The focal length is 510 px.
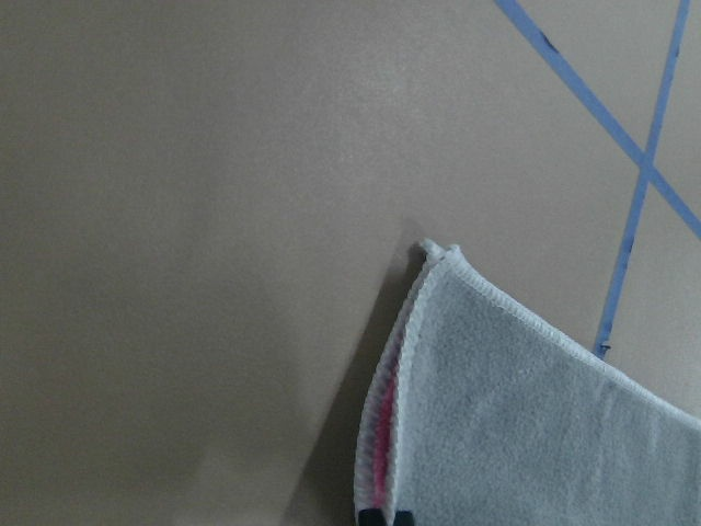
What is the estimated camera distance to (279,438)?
15.8 cm

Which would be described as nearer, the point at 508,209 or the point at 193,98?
the point at 193,98

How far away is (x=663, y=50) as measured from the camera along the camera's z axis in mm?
292

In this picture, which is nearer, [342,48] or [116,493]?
[116,493]

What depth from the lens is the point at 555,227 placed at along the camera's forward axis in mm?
233

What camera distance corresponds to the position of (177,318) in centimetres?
14.3

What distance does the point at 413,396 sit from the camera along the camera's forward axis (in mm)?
183

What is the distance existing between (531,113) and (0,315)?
21.1cm

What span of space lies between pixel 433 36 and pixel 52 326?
164mm

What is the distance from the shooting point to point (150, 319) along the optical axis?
0.139 metres

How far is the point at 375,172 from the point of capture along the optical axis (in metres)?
0.180

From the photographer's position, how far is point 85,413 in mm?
130

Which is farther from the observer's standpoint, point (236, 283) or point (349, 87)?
point (349, 87)

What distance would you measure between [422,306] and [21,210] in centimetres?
12.7

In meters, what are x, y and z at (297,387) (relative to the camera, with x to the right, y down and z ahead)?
(-0.017, 0.039, 0.162)

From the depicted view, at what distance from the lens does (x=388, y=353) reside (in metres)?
0.179

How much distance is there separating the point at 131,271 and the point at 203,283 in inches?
0.77

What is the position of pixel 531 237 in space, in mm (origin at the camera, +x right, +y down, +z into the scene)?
(80, -12, 224)

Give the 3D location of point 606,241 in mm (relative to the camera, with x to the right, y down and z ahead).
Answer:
(129, -12, 256)

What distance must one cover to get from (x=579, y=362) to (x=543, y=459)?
4.8 centimetres

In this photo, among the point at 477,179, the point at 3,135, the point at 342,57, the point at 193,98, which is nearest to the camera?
the point at 3,135

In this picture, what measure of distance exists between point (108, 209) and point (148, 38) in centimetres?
4.9

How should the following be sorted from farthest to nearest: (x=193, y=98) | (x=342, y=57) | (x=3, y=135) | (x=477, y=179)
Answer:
(x=477, y=179)
(x=342, y=57)
(x=193, y=98)
(x=3, y=135)
